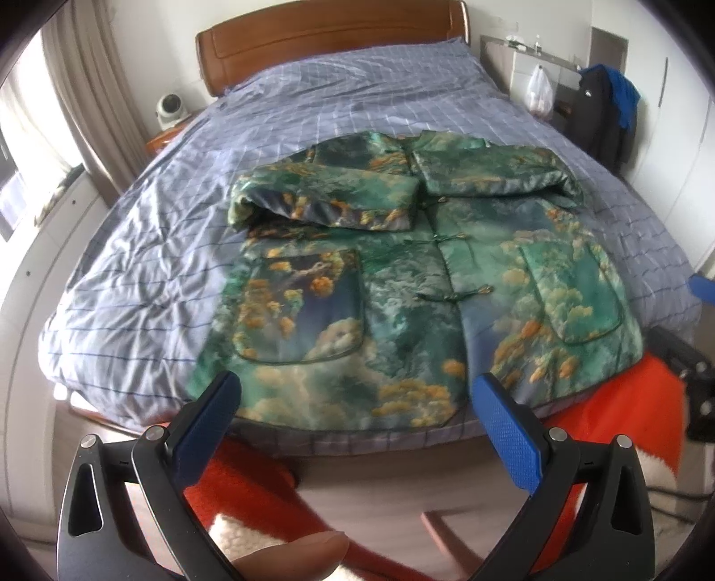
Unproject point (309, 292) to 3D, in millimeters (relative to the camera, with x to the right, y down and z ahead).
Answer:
(-48, -3, 284)

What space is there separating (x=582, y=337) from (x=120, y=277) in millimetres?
742

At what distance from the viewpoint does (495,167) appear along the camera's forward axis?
0.394 metres

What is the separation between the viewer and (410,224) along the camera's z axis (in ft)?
1.119

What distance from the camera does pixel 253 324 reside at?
26.9cm

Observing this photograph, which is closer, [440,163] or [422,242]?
[422,242]

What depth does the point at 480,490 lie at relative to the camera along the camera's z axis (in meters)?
0.557

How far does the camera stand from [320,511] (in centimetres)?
56.8

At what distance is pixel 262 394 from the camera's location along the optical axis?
234 mm

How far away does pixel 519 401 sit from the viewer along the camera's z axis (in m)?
0.221

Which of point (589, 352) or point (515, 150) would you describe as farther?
point (515, 150)

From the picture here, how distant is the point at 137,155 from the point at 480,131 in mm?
2256

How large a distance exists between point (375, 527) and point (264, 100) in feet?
5.275

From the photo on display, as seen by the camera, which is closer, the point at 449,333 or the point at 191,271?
the point at 449,333

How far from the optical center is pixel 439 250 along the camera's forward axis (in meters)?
0.316

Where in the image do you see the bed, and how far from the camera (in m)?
(178, 277), 0.379 m

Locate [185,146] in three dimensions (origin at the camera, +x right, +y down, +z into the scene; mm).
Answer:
(-597, -521, 727)

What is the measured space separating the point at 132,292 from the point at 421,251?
48.1 cm
